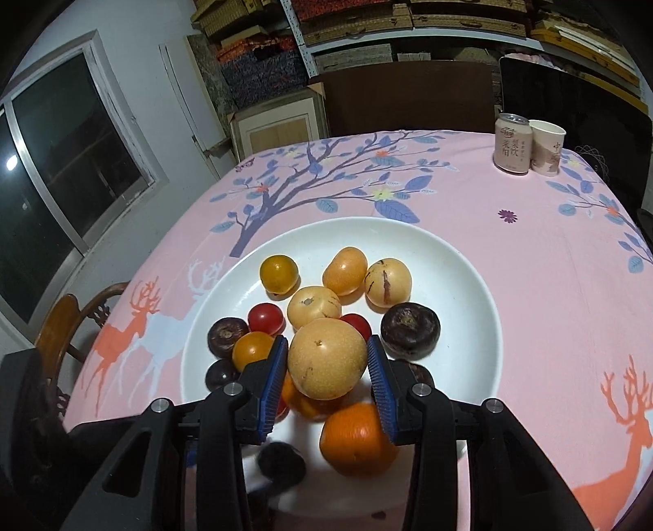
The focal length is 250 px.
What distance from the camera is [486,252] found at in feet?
0.727

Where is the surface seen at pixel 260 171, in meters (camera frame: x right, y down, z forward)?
(-0.148, -0.237, 0.506)

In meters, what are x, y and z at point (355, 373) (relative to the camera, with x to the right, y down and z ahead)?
(0.012, 0.043, 0.108)

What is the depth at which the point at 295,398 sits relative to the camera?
147 millimetres

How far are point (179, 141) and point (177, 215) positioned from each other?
43.9cm

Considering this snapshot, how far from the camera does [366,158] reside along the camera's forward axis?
1.368ft

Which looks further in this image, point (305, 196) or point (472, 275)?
point (305, 196)

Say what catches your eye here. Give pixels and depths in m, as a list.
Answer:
- oranges [355, 439]: 0.110 m
- dark fruit [410, 331]: 0.162 m

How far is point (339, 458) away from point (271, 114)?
148.1cm

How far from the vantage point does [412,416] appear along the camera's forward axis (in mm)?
67

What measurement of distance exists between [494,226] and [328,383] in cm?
25.8

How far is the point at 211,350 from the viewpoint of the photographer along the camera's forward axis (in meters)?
0.203

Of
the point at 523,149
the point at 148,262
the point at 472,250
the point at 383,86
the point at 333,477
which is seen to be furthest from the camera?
the point at 383,86

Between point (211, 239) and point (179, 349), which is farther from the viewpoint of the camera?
point (211, 239)

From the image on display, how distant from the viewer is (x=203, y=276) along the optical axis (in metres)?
0.316

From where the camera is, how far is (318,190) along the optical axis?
1.240ft

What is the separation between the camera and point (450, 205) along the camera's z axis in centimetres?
28.1

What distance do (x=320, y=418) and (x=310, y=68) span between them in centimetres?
144.1
